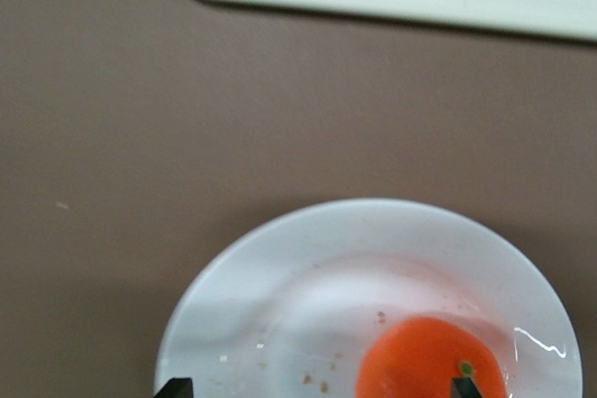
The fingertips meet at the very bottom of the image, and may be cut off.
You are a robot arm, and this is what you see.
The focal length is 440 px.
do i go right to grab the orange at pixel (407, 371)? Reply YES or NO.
YES
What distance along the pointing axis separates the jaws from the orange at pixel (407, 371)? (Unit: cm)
5.6 centimetres
